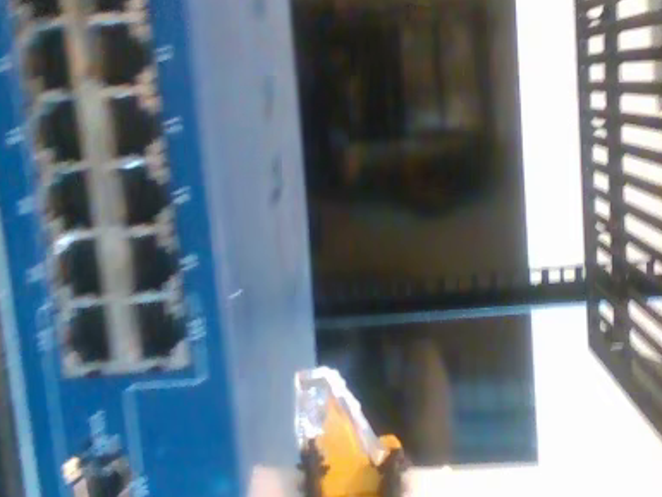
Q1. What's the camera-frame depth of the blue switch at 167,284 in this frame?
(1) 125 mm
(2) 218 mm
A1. (2)

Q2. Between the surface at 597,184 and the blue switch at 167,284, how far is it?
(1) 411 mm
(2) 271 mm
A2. (1)

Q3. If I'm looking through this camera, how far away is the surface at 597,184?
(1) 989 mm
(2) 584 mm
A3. (2)

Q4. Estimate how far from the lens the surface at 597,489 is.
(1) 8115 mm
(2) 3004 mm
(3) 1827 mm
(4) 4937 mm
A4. (2)

